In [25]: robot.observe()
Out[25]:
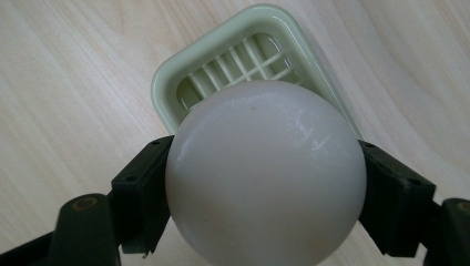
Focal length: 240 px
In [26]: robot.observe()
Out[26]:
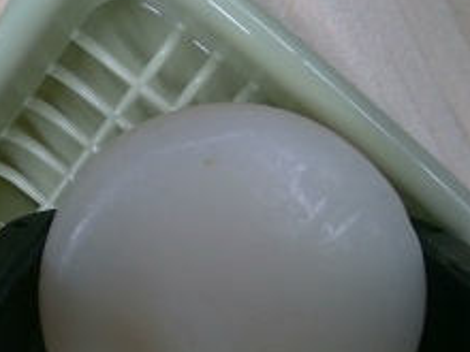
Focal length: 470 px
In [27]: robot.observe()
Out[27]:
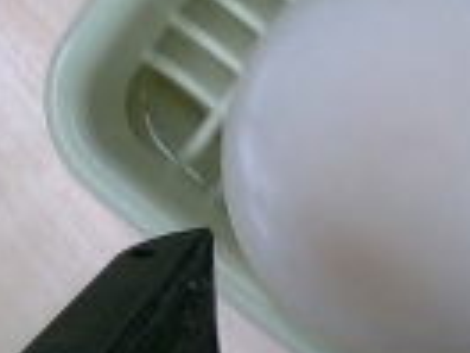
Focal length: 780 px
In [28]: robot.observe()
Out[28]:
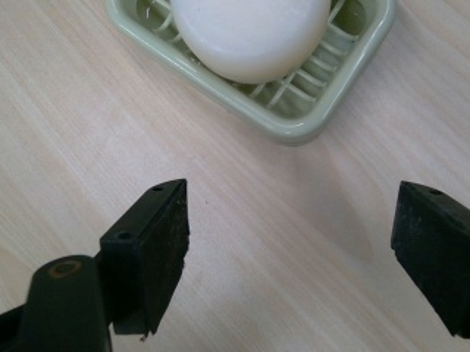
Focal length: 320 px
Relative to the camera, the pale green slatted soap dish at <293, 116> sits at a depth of 15.3 cm.
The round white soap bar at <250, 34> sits 12.0 cm from the camera.
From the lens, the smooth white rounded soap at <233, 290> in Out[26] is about 7.1 cm away.
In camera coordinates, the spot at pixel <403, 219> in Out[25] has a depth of 6.7 cm.
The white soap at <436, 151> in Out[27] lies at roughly 10.8 cm from the camera.
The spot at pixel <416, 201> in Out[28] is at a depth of 8.6 cm.
